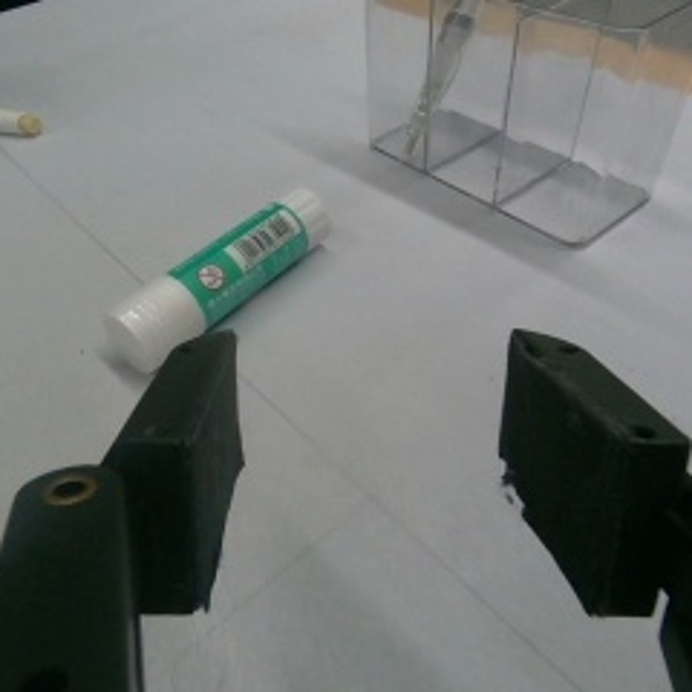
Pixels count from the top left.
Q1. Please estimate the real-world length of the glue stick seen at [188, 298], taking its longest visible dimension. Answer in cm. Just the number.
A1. 9.8

